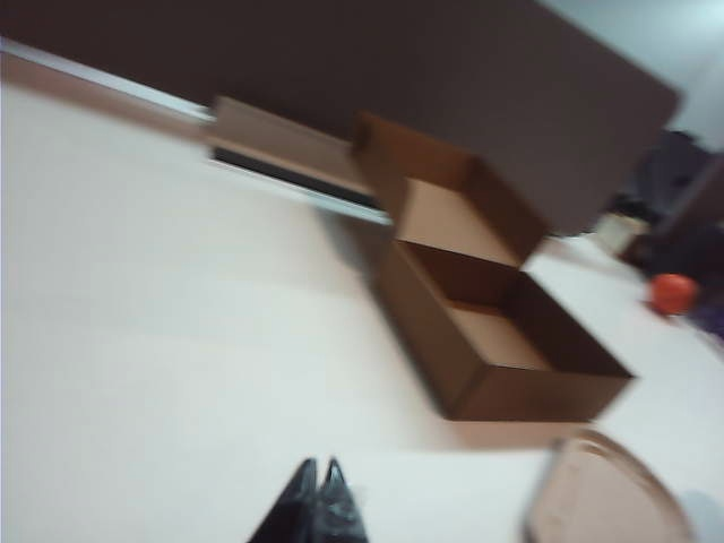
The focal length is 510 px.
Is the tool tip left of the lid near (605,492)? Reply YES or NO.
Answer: YES.
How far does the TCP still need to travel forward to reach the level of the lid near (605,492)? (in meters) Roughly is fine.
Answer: 0.23
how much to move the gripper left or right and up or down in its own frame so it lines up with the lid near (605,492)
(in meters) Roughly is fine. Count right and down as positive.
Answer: 0.20, 0.29
